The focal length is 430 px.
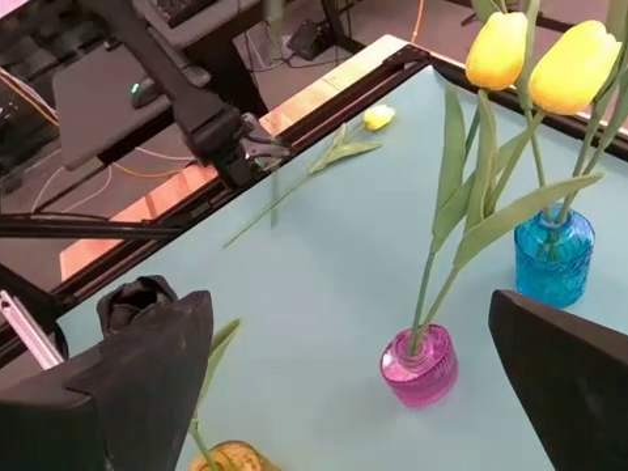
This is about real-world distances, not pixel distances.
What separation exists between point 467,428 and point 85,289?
0.583 m

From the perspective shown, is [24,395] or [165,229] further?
[165,229]

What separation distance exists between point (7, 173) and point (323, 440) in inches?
139.79

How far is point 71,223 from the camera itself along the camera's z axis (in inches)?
23.74

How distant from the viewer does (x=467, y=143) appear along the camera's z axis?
285 millimetres

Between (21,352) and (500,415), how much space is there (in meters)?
0.679

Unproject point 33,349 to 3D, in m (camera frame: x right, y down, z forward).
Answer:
(-0.388, 0.158, 0.586)

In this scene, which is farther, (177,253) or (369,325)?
(177,253)

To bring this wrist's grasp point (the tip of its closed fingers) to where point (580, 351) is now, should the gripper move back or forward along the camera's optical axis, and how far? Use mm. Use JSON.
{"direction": "back", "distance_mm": 35}

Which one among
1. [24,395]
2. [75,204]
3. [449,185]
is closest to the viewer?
[24,395]

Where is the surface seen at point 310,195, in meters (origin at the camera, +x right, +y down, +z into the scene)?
(-0.005, -0.059, 0.626)

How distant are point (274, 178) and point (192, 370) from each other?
23.38 inches

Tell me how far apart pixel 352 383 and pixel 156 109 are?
0.724m

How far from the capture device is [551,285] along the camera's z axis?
0.386 meters

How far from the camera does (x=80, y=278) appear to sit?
0.690 m

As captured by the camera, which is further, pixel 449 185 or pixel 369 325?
pixel 369 325

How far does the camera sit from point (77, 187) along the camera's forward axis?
2654 mm

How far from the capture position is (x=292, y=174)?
66.6cm

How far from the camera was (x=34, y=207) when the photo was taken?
2706 mm

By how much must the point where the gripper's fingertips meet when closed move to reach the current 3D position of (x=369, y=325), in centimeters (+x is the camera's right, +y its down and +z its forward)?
(5.0, 8.1, 36.1)

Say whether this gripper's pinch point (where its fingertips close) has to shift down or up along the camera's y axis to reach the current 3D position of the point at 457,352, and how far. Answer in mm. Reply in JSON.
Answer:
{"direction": "down", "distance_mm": 98}

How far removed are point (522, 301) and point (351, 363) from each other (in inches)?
14.81

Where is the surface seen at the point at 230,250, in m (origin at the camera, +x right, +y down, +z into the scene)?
(-0.120, 0.022, 0.614)

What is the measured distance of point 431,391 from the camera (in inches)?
14.90

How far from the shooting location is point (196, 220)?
0.679 meters

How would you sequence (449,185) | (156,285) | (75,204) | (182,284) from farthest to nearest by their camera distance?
(75,204) → (182,284) → (449,185) → (156,285)

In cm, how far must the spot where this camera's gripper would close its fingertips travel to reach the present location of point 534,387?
4.2
